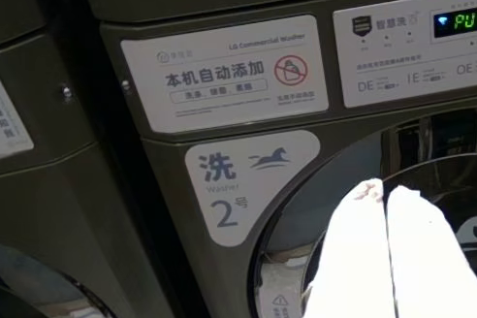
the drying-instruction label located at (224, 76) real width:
0.10 metres.
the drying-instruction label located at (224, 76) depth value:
0.63 metres.
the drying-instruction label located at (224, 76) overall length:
0.19 metres.
